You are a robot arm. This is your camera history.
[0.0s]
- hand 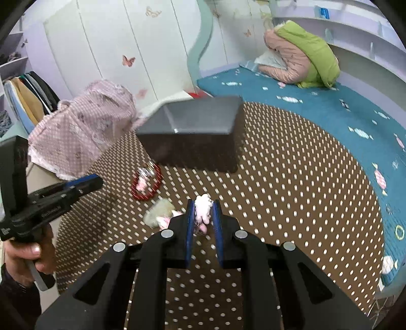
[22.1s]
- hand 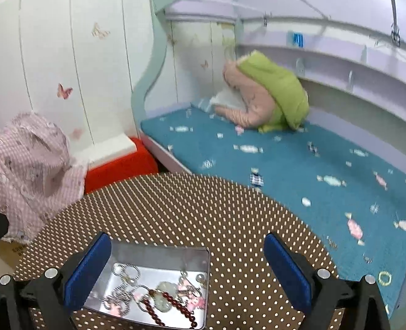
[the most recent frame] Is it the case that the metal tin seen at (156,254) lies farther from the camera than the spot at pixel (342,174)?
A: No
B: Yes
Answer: A
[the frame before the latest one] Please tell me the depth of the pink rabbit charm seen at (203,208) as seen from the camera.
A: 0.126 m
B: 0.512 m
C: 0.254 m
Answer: A
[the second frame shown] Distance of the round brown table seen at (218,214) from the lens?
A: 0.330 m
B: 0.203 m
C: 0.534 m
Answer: A
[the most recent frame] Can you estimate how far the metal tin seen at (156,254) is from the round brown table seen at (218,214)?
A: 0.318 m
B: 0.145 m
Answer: B
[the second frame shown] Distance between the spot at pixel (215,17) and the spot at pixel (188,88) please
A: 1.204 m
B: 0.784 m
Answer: B
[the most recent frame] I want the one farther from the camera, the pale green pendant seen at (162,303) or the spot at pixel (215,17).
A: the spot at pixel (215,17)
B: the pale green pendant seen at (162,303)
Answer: A
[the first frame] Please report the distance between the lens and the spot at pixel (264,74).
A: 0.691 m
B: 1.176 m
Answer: B
